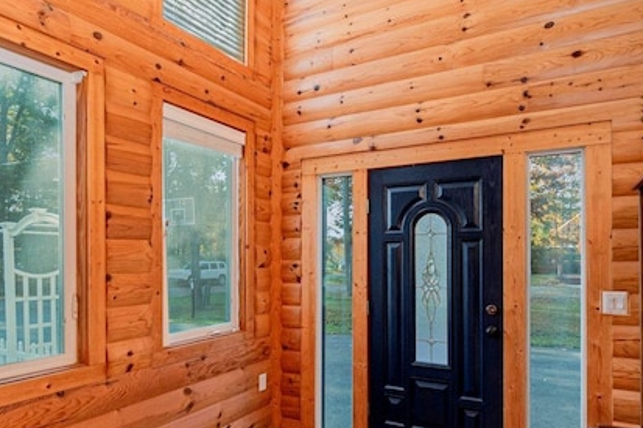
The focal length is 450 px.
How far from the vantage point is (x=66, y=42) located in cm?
226

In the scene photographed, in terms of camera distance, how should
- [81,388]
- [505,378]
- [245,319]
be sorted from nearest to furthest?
[81,388] → [505,378] → [245,319]

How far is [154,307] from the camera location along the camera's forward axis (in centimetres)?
257

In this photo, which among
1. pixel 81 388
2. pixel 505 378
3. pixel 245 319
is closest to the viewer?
pixel 81 388

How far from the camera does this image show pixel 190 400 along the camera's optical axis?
275cm

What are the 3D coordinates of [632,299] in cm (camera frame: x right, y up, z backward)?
(173, -48, -251)

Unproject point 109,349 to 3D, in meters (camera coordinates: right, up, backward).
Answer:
(-1.11, -0.71, -2.29)

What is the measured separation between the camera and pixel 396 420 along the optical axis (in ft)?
10.2

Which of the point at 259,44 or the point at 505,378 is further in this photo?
the point at 259,44

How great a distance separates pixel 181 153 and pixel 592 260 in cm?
256

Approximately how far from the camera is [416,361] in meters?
3.10

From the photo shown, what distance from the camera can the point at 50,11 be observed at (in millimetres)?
2200

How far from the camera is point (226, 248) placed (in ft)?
10.7

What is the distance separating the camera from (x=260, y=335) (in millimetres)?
3431

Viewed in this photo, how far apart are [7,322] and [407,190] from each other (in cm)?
246

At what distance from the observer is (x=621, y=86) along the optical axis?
105 inches

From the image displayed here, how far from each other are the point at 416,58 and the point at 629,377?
2377 mm

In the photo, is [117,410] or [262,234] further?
[262,234]

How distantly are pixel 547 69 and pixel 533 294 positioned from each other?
1.37 meters

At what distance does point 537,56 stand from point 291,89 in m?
1.77

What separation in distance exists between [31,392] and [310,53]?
2.95m

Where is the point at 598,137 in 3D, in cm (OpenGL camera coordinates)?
(158, 42, -267)
